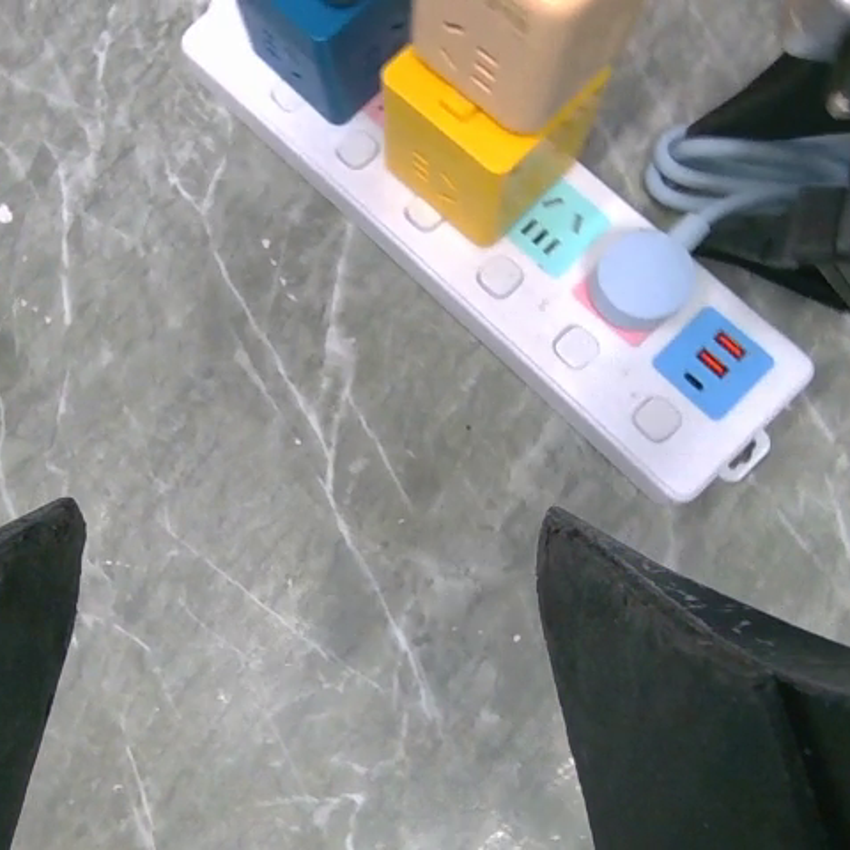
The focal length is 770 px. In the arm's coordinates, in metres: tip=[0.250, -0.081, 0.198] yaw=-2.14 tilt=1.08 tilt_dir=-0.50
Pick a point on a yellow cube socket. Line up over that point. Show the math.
Yellow cube socket: at (480, 169)
Going straight down, the gripper lands at: (382, 550)
Gap right in the image ≈ 0.041 m
Gap up in the image ≈ 0.126 m
Image right, in the arm's axes = (cos(yaw), sin(yaw)) = (cos(-2.14), sin(-2.14)) = (-0.539, -0.842)
Image up, in the arm's axes = (-sin(yaw), cos(yaw)) = (0.842, -0.539)
Move = gap right × image right + gap up × image up = 0.041 × (-0.539, -0.842) + 0.126 × (0.842, -0.539) = (0.084, -0.102) m
Goal = tip + move = (0.250, -0.081) + (0.084, -0.102) = (0.334, -0.183) m
Distance to move = √(0.084² + (-0.102)²) = 0.132 m
Lined up to begin with (within 0.02 m)? 0.132 ≥ 0.02, so no
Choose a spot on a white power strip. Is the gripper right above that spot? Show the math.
White power strip: at (672, 417)
Going straight down, the gripper lands at: (382, 550)
Gap right in the image ≈ 0.115 m
Gap up in the image ≈ 0.051 m
Image right, in the arm's axes = (cos(yaw), sin(yaw)) = (cos(-2.14), sin(-2.14)) = (-0.539, -0.842)
Image up, in the arm's axes = (-sin(yaw), cos(yaw)) = (0.842, -0.539)
Move = gap right × image right + gap up × image up = 0.115 × (-0.539, -0.842) + 0.051 × (0.842, -0.539) = (-0.019, -0.124) m
Goal = tip + move = (0.250, -0.081) + (-0.019, -0.124) = (0.231, -0.205) m
Distance to move = √((-0.019)² + (-0.124)²) = 0.125 m
Lined up (within 0.02 m)? 0.125 ≥ 0.02, so no
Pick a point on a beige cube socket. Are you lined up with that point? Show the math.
Beige cube socket: at (516, 52)
Going straight down, the gripper lands at: (382, 550)
Gap right in the image ≈ 0.049 m
Gap up in the image ≈ 0.137 m
Image right, in the arm's axes = (cos(yaw), sin(yaw)) = (cos(-2.14), sin(-2.14)) = (-0.539, -0.842)
Image up, in the arm's axes = (-sin(yaw), cos(yaw)) = (0.842, -0.539)
Move = gap right × image right + gap up × image up = 0.049 × (-0.539, -0.842) + 0.137 × (0.842, -0.539) = (0.089, -0.115) m
Goal = tip + move = (0.250, -0.081) + (0.089, -0.115) = (0.339, -0.196) m
Distance to move = √(0.089² + (-0.115)²) = 0.145 m
Lined up (within 0.02 m)? 0.145 ≥ 0.02, so no
